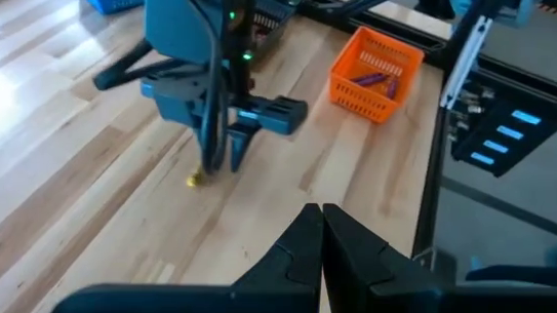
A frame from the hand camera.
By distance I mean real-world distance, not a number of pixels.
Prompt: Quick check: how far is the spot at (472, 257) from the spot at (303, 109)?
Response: About 140.1 cm.

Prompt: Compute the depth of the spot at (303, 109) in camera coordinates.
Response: 33.6 cm or so.

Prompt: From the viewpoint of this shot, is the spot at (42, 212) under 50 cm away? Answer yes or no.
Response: Yes

